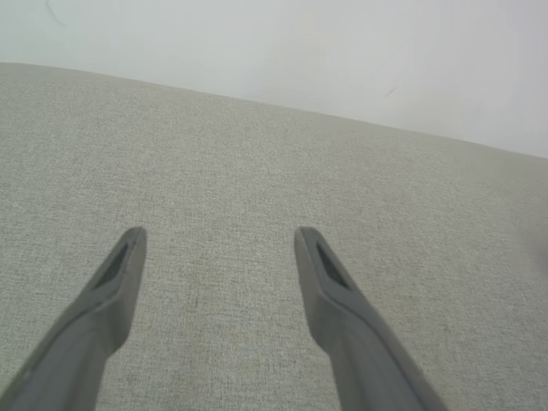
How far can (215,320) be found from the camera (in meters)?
0.222

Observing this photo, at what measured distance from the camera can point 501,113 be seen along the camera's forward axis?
724 millimetres

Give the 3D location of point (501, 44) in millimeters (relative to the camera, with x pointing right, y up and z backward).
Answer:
(364, 259, -644)

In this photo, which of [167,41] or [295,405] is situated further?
[167,41]

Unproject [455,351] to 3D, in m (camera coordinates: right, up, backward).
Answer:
(0.116, -0.094, -0.259)

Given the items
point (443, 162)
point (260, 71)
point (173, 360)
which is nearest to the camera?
point (173, 360)

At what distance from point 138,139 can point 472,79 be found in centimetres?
59.4

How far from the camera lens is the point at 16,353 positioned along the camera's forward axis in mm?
178

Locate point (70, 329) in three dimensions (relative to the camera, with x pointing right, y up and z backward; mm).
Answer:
(-40, -25, -69)

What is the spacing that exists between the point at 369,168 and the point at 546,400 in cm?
22.4

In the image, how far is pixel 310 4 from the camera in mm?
565

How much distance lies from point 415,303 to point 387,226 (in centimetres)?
7.0

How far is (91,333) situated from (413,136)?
19.60 inches

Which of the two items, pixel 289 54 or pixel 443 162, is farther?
pixel 289 54

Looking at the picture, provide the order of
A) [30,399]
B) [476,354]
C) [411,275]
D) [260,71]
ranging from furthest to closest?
[260,71]
[411,275]
[476,354]
[30,399]

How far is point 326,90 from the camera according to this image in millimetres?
654

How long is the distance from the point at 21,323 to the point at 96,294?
15.6 cm

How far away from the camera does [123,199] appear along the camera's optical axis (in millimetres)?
266

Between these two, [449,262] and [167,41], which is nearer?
[449,262]

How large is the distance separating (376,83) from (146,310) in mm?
575

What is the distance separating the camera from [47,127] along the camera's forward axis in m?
0.311

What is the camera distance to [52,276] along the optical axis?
0.210 meters

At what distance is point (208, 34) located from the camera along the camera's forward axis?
568mm
